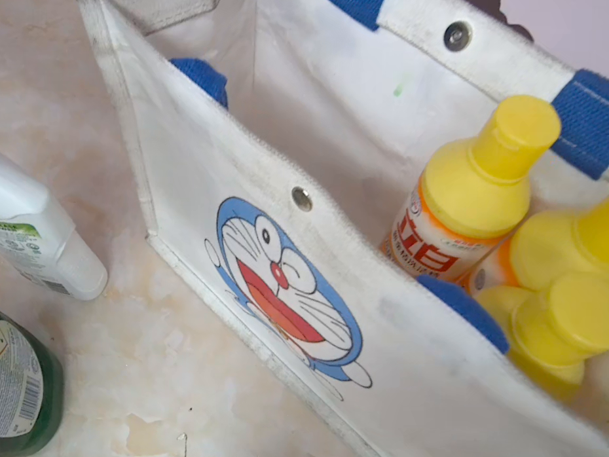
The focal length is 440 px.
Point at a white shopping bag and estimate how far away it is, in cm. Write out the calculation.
Pixel: (368, 67)
Edges: (299, 394), (513, 32)
Size in the image = √((513 - 299)² + (394 - 32)²) = 421 px
Real size ≈ 27.9 cm
Depth = focal length · real size / size in the image = 440 · 27.9 / 421 = 29.2 cm
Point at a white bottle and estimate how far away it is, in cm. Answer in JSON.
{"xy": [14, 212], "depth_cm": 28.7}
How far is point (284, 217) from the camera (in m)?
0.213
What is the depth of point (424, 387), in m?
0.208
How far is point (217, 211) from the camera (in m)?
0.282
